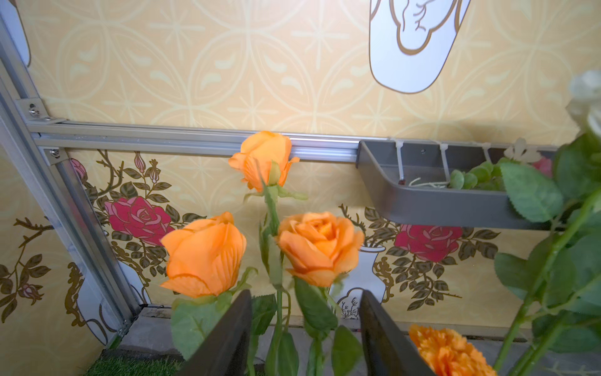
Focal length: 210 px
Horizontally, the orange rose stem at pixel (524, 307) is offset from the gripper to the right.
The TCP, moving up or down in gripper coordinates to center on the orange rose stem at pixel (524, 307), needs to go 0.083 meters down.
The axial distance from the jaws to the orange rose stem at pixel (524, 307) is 0.052 meters.
